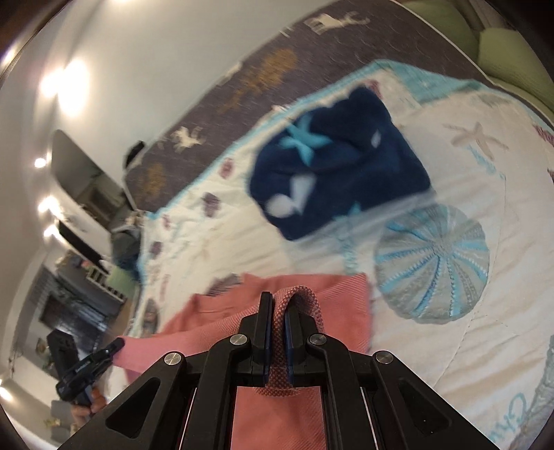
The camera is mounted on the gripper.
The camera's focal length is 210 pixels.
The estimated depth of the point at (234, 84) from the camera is 79.7 cm.
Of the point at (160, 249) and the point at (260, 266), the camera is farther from the point at (160, 249).
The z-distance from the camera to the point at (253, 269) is 28.6 cm.
